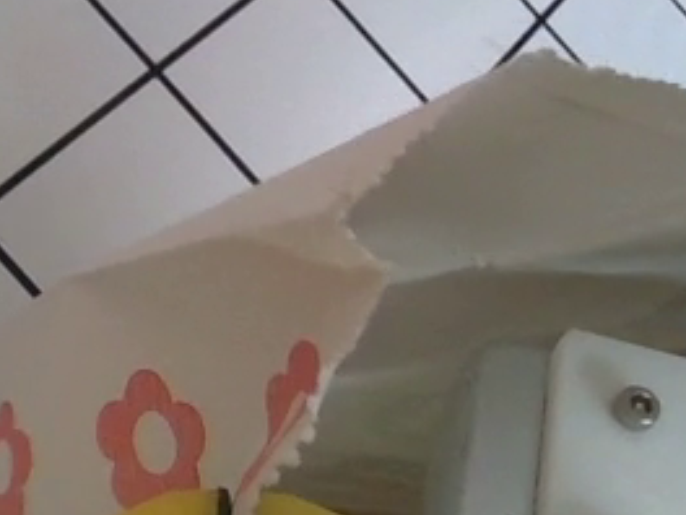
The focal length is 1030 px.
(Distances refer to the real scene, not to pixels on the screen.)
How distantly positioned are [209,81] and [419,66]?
111mm

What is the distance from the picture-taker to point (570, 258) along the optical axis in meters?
0.15

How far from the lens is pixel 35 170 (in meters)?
0.36

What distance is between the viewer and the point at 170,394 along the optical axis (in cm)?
11.1

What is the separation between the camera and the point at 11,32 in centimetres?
36.8

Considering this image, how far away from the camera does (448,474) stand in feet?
0.46

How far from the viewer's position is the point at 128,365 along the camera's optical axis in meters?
0.12

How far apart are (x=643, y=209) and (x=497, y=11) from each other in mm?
396

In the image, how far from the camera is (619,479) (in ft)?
0.43

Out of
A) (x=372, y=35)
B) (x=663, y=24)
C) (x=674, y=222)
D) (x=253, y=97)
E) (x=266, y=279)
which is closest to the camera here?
(x=266, y=279)

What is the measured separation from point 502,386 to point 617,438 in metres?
0.01

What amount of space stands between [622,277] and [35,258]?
24.1 centimetres

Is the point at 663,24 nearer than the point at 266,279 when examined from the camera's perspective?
No

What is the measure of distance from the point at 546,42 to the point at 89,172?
26.1 centimetres

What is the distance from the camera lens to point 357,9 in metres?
0.46

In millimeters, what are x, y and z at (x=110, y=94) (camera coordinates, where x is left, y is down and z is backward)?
(89, -62, -382)

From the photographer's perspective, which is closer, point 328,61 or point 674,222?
point 674,222

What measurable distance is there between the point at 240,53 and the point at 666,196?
308mm

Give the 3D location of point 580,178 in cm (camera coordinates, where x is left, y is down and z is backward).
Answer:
(-2.9, -1.0, -13.0)

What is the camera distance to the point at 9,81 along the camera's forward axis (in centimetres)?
36.1

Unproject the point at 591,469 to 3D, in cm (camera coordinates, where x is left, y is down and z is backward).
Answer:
(-3.0, 2.5, -13.2)

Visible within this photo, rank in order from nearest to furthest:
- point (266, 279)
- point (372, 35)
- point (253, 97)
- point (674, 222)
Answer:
point (266, 279) < point (674, 222) < point (253, 97) < point (372, 35)
